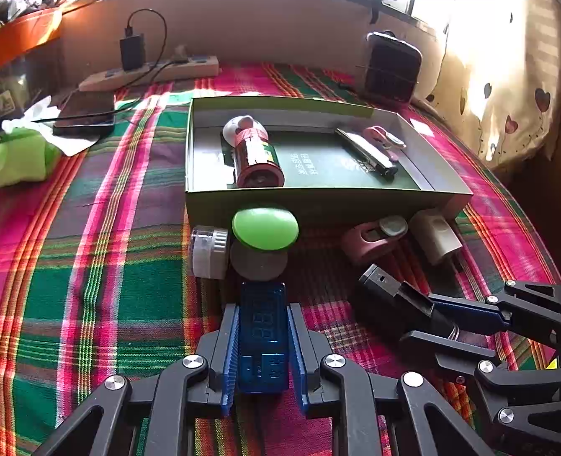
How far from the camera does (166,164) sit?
19.9 centimetres

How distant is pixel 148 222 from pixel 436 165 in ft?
0.89

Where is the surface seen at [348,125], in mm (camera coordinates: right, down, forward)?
(80, -119, 277)

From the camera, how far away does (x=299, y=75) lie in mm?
447

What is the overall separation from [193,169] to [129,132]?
0.12 meters

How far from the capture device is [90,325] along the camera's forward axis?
0.10 meters

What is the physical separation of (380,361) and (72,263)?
19.5 cm

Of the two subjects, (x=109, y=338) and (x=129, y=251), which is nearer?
(x=109, y=338)

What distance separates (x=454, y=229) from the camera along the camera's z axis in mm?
205

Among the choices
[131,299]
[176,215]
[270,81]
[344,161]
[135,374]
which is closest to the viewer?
[135,374]

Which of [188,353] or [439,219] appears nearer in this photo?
[188,353]

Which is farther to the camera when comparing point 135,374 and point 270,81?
point 270,81

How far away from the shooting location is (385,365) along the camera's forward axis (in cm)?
11.8

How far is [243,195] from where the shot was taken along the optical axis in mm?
135

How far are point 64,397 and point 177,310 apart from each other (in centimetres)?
8.4

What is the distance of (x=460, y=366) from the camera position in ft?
0.27

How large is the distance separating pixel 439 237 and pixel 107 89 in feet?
1.63

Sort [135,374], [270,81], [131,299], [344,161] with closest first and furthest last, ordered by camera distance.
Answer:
[135,374], [131,299], [344,161], [270,81]

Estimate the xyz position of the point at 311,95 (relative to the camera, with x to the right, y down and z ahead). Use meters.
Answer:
(0.052, -0.209, 0.367)

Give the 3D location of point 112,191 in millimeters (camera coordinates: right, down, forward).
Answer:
(-130, -31, 170)

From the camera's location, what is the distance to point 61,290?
0.365ft

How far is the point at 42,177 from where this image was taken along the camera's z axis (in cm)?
16.2

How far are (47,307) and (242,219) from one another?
0.13m
